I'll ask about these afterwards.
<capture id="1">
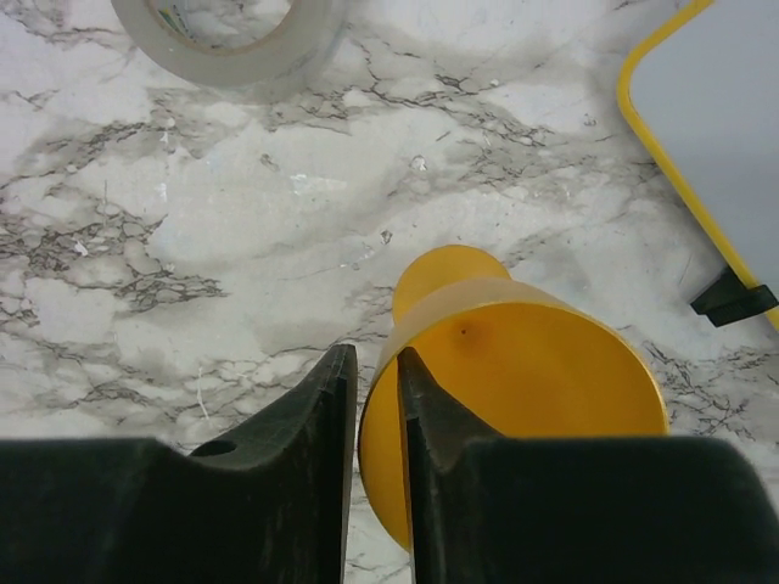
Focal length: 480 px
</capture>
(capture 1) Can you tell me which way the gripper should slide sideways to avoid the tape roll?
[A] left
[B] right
B
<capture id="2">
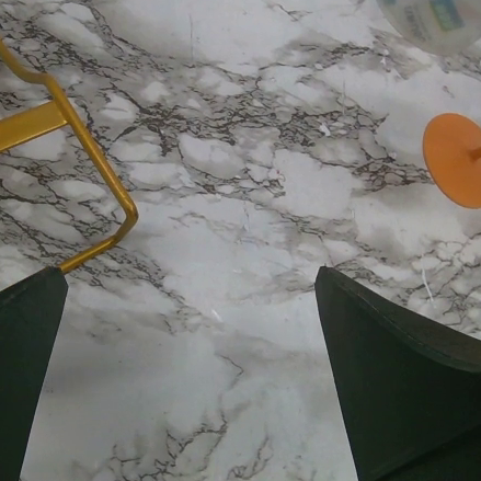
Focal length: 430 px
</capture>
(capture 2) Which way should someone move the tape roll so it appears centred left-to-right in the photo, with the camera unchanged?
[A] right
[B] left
B
